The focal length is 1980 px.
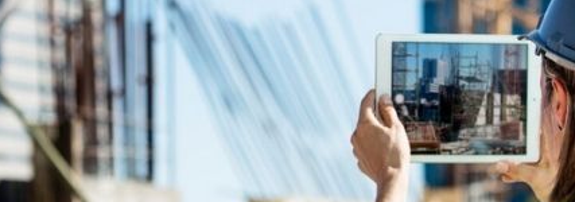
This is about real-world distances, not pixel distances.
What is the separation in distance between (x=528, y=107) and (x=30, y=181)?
10.7 m

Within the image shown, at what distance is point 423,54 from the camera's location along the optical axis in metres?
2.24

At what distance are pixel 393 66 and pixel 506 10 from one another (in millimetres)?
30245

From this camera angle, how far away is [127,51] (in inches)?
606

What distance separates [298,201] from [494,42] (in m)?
11.4

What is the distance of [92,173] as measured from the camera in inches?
539

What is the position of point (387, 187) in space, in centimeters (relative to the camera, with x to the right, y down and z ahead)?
(11, 9, 213)

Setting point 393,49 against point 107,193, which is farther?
point 107,193

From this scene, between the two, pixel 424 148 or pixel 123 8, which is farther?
pixel 123 8

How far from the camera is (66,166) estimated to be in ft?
40.5

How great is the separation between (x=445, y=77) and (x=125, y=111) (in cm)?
1306

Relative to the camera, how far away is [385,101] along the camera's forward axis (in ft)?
7.32

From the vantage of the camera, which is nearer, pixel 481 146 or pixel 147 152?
pixel 481 146

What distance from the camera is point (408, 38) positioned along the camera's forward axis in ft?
7.32

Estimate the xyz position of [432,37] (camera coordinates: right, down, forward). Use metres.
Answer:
(0.16, -0.07, 2.23)

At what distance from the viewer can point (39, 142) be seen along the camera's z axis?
10.9m

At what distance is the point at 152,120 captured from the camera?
15331mm

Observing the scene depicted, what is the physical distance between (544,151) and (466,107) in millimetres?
150

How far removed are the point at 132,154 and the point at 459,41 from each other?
41.8ft

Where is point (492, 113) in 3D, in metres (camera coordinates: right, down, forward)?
(0.23, 0.01, 2.28)

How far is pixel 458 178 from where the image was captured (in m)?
28.7
